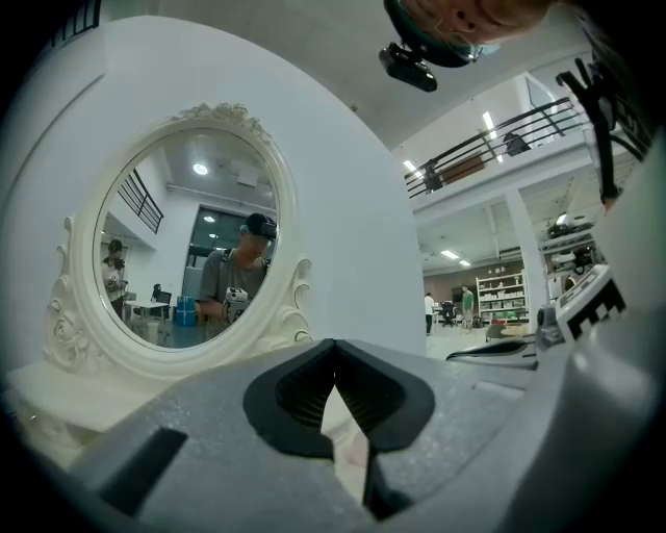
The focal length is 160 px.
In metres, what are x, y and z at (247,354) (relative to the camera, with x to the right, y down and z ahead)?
(-0.177, 0.185, 0.271)

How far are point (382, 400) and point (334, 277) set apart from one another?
41.4 cm

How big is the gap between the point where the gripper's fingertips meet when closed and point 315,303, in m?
0.322

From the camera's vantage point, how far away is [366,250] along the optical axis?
1.914 ft

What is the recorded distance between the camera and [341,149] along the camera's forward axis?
2.034 ft

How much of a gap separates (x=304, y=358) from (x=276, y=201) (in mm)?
396

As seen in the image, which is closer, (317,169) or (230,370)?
(230,370)

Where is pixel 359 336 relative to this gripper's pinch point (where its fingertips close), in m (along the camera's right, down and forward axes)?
(0.076, 0.187, 0.377)

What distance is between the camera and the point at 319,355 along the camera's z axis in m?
0.089

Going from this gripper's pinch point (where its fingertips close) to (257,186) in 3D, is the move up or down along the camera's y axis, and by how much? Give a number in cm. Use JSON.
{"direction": "up", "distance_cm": 26.7}

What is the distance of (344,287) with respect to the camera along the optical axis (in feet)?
1.606

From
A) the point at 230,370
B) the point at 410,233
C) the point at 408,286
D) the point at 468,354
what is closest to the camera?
the point at 230,370

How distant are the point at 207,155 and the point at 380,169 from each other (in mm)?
833

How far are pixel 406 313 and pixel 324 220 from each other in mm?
561

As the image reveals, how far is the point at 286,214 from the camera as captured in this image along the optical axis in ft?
1.233

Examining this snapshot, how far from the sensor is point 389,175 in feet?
2.878

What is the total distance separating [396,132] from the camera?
3.291m

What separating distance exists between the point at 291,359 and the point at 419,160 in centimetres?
536.8

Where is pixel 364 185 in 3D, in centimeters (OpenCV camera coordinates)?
(13.9, -35.6, 66.4)

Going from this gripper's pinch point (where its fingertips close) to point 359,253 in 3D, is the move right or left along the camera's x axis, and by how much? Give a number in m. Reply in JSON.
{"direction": "right", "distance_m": 0.083}

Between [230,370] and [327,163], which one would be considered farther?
[327,163]

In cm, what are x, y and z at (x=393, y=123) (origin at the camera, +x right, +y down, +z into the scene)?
(153.9, -362.6, 309.1)

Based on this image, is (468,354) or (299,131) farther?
(299,131)

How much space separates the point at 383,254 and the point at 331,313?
0.351 meters

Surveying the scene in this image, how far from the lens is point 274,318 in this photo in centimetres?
31.3

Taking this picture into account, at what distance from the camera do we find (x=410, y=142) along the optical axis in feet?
11.063

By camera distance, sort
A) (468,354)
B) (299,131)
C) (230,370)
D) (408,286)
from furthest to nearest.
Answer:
(408,286) → (299,131) → (468,354) → (230,370)
